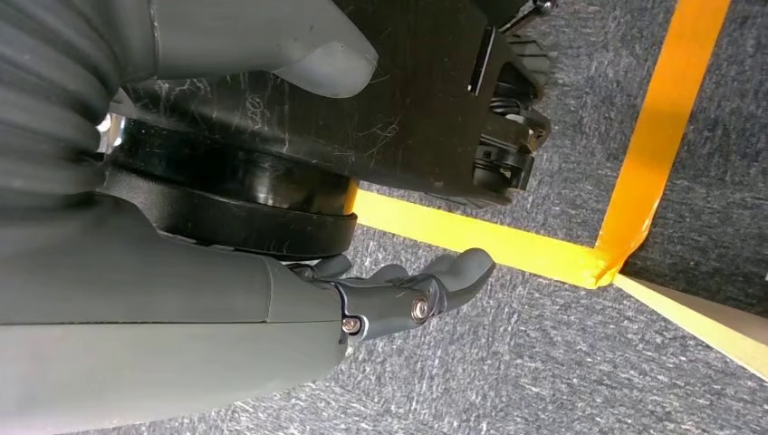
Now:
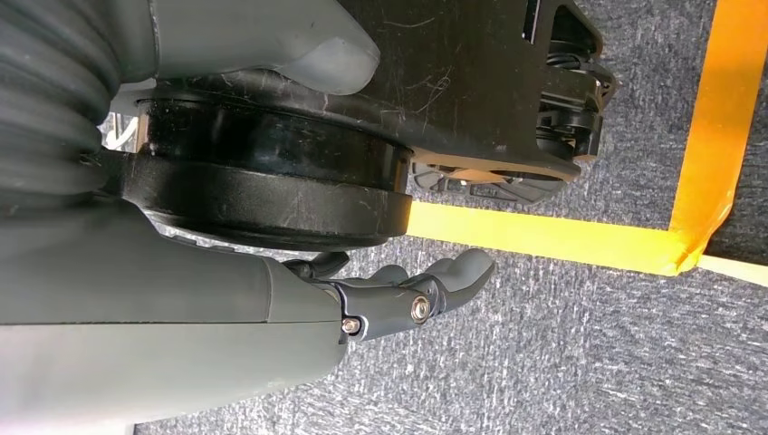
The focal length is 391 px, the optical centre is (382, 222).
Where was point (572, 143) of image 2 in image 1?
[508, 175]
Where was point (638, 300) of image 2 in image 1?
[560, 307]
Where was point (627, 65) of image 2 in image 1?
[579, 93]
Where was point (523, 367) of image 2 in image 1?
[453, 358]
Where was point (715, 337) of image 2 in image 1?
[618, 345]
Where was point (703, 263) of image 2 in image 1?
[617, 280]
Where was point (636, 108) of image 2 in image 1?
[582, 134]
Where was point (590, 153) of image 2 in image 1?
[520, 187]
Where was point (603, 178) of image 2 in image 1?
[546, 193]
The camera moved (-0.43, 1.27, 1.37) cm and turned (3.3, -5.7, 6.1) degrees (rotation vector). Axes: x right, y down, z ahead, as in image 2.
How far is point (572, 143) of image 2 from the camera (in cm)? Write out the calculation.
Match in image 1: (508, 175)
Lens distortion: small
Corrected for the turn = (508, 175) rotated by (-3.3, 5.7, -6.1) degrees = (547, 181)
Disparity in y = 181 - 143 = 38 px
Pixels from centre = 181 - 222 = -41 px
Depth = (focal length · move down - pixels from centre · move ahead) / disparity = (391 · 1.27 - (-41) · 1.37) / 38 = (496.57 - (-56.17)) / 38 = 552.74 / 38 = 14.5 cm
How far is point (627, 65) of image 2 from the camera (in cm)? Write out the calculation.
Match in image 1: (579, 93)
Lens distortion: small
Corrected for the turn = (579, 93) rotated by (-3.3, 5.7, -6.1) degrees = (611, 88)
Disparity in y = 88 - 65 = 23 px
Pixels from centre = 88 - 222 = -134 px
Depth = (focal length · move down - pixels from centre · move ahead) / disparity = (391 · 1.27 - (-134) · 1.37) / 23 = (496.57 - (-183.58)) / 23 = 680.15 / 23 = 29.6 cm
